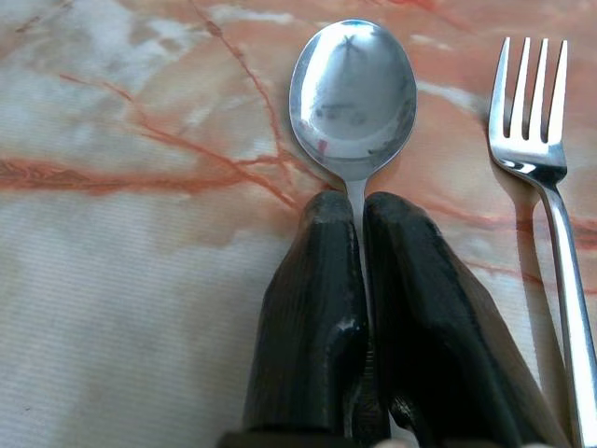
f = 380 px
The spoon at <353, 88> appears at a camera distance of 5.3 inches.
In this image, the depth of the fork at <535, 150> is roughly 4.6 inches.
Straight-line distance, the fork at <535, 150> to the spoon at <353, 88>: 2.5 inches.
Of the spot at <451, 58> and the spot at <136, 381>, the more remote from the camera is the spot at <451, 58>.
